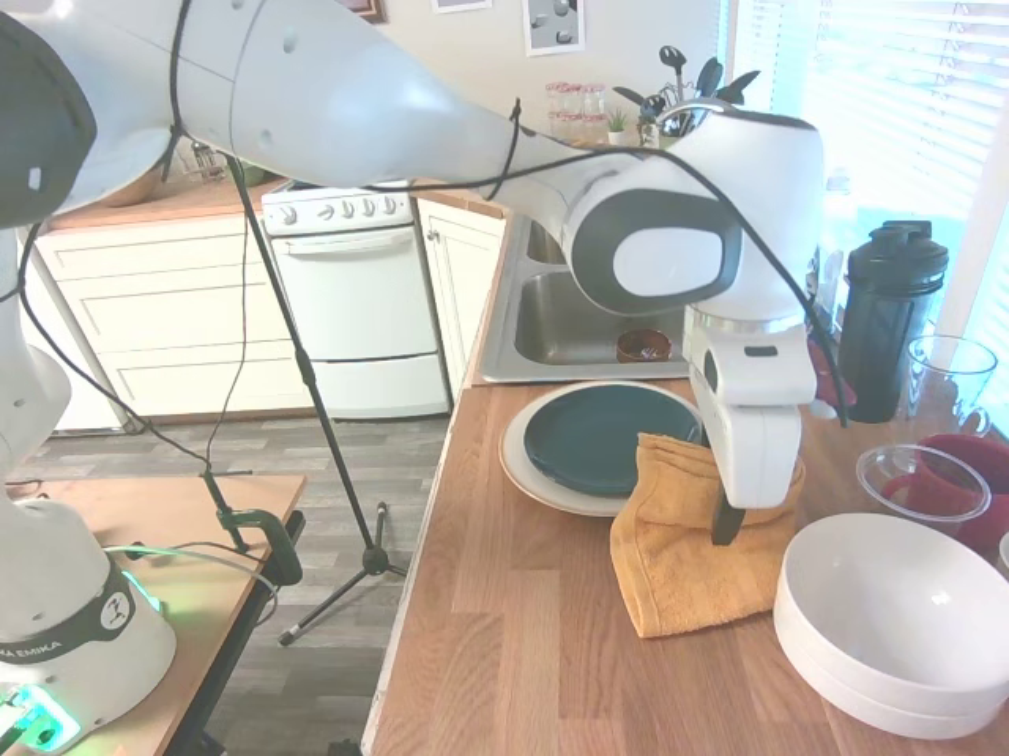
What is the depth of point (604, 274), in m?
0.40
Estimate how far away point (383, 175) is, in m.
0.40
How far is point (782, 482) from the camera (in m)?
0.41
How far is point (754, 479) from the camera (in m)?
0.42
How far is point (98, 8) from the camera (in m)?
0.32
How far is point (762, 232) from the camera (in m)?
0.39
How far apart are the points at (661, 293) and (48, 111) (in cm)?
35.7
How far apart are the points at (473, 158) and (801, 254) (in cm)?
24.4
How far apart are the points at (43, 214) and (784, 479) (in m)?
0.48
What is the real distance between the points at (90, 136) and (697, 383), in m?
0.48
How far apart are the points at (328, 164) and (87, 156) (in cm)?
13.7
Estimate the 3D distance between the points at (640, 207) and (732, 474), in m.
0.19
